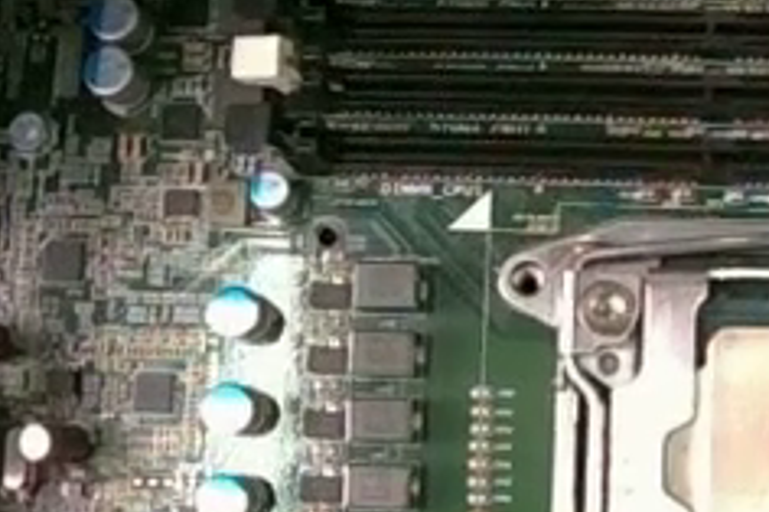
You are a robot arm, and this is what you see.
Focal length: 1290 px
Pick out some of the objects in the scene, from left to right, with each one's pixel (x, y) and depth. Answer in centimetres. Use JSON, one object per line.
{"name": "cylindrical capacitor", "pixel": [37, 441], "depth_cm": 19.4}
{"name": "cylindrical capacitor", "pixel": [112, 76], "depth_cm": 20.2}
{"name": "cylindrical capacitor", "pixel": [232, 409], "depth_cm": 19.6}
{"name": "cylindrical capacitor", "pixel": [239, 311], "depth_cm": 19.7}
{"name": "cylindrical capacitor", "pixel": [272, 194], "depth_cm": 19.9}

